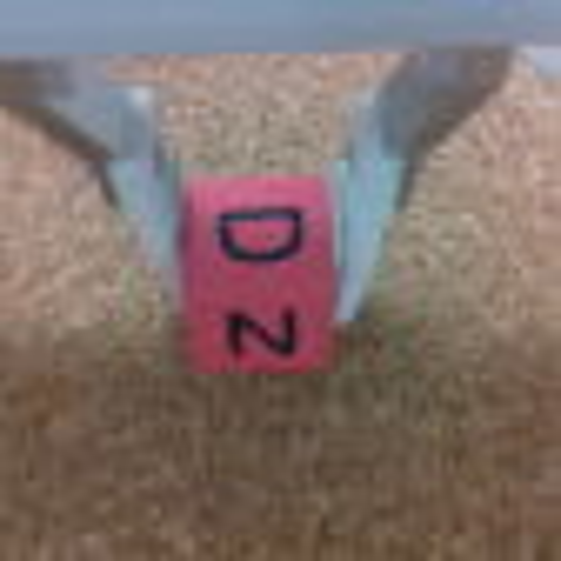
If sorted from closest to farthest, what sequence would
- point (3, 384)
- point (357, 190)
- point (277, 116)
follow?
point (357, 190), point (3, 384), point (277, 116)

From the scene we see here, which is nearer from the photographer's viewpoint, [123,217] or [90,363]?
[90,363]

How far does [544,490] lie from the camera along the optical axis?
0.17 m

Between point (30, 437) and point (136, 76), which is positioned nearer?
point (30, 437)

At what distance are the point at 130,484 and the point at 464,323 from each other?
9.5 centimetres

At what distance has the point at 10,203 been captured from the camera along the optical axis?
0.679ft

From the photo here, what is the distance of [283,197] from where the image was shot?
0.16m

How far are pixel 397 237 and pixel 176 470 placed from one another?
9.2 cm

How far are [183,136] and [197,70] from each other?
0.108 feet

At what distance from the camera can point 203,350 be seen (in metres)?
0.17

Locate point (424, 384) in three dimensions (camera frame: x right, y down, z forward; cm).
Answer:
(3.5, 2.6, 17.9)

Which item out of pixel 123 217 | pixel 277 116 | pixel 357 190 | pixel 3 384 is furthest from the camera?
pixel 277 116

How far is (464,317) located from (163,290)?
0.269ft

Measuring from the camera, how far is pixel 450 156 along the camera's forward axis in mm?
225

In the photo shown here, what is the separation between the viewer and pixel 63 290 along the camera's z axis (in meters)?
0.19

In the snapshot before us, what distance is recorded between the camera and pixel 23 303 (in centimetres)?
18.7

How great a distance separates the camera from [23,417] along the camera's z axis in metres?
0.17

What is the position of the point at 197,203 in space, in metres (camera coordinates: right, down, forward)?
(-0.020, -0.017, 0.155)

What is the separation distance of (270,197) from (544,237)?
0.10m

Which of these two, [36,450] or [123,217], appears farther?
[123,217]

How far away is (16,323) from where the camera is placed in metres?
0.18

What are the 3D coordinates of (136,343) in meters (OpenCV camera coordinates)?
(-0.039, 0.016, 0.182)

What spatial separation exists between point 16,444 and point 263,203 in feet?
0.27
